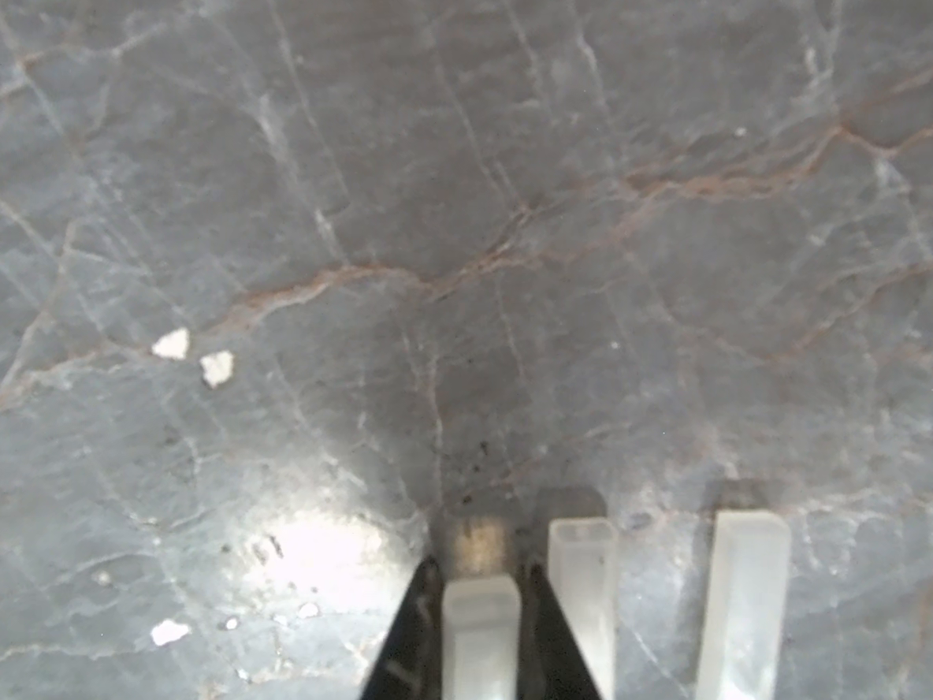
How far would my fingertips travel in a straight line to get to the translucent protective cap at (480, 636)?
Roughly 1.5cm
